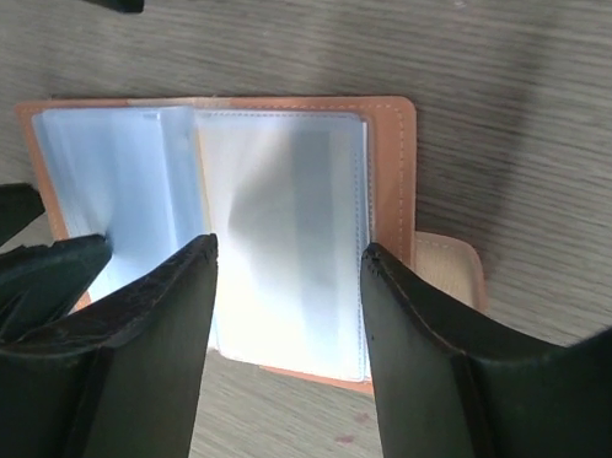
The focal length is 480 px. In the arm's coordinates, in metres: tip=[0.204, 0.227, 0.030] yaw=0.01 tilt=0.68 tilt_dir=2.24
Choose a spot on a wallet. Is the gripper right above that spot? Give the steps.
Wallet: pixel (298, 179)
Where the gripper would land: (298, 238)
Error right in the picture ≈ 0.000 m
Error up in the picture ≈ 0.020 m
Picture right, in the arm's axes = (cos(yaw), sin(yaw)) = (cos(0.01), sin(0.01)) = (1.000, 0.010)
Picture up, in the arm's axes = (-sin(yaw), cos(yaw)) = (-0.010, 1.000)
Move = error right × picture right + error up × picture up = 0.000 × (1.000, 0.010) + 0.020 × (-0.010, 1.000) = (0.000, 0.020) m
Target = tip + move = (0.204, 0.227) + (0.000, 0.020) = (0.204, 0.247) m
Length of the move = √(0.000² + 0.020²) = 0.02000 m
Lined up (within 0.02 m)? 0.02000 ≥ 0.02, so no
